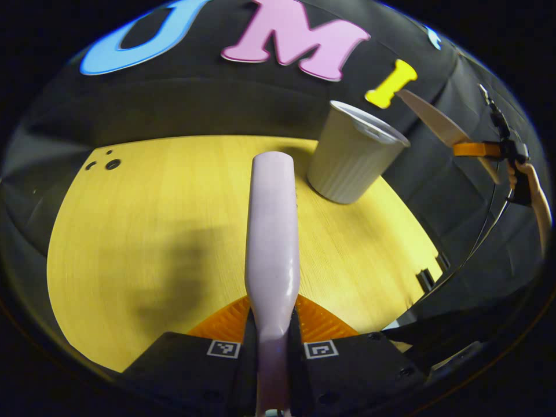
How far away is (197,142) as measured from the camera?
535 millimetres

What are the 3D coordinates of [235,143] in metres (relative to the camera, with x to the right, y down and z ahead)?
(-0.140, -0.245, 0.572)

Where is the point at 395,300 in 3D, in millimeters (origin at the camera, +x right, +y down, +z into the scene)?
(265, 233, 305)

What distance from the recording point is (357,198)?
472mm

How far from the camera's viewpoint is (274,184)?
128mm

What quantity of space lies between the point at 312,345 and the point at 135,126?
2.263ft

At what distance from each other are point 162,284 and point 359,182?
0.466 m

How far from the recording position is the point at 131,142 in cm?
45.6

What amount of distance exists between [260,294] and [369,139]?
0.355 meters

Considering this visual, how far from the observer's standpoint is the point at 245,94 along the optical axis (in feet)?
1.481

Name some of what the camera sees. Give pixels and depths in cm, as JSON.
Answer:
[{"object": "ribbed white garbage bin", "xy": [350, 156], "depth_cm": 36.1}, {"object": "pale broom handle", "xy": [271, 231], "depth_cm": 11.2}]

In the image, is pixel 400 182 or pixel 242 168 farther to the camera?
pixel 400 182

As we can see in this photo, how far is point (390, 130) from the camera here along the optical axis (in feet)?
1.315

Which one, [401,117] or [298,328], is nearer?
[298,328]

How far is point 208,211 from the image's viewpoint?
368mm

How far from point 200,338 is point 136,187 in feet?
1.446

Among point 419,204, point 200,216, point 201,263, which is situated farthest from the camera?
point 419,204

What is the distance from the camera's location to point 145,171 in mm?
396
